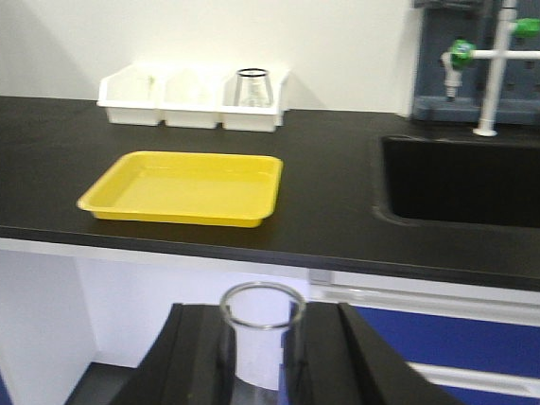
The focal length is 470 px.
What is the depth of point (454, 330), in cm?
75.7
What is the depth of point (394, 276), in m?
0.707
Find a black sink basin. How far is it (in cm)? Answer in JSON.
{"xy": [438, 180], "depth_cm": 117.2}
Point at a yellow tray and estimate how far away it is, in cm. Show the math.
Pixel: (160, 186)
Edge pixels: (95, 183), (276, 192)
Span in the image = √((276 - 95)² + (192 - 183)²) = 181 px
Physical span ≈ 34.1 cm
Depth = focal length · physical span / span in the image = 470 · 34.1 / 181 = 88.5 cm
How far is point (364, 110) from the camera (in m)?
1.343
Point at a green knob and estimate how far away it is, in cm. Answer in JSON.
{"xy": [528, 27], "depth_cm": 102.6}
